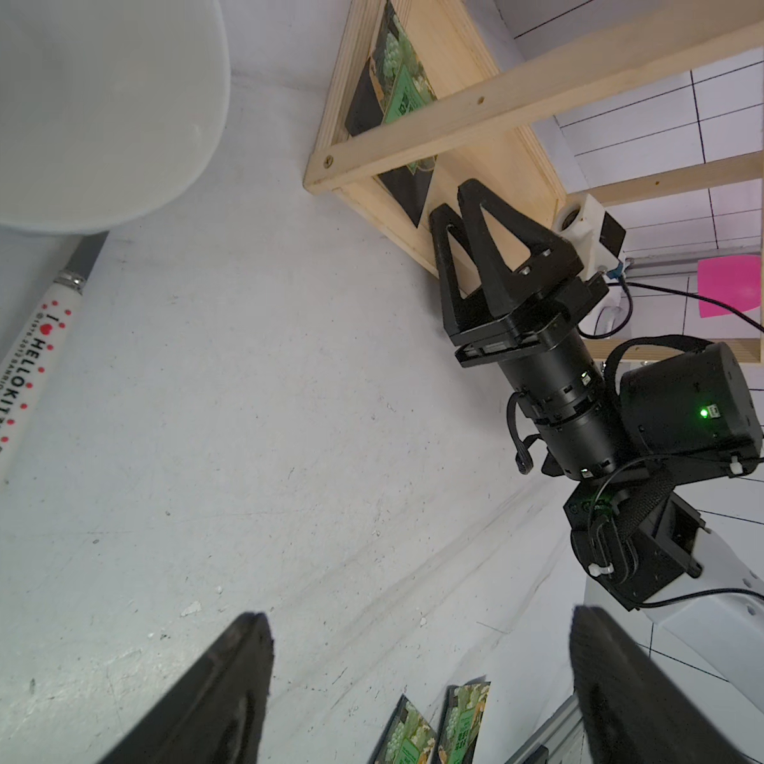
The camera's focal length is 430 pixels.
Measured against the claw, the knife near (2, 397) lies left.
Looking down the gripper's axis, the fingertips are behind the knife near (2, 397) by 0.07 m.
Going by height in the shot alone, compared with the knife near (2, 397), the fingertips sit lower.
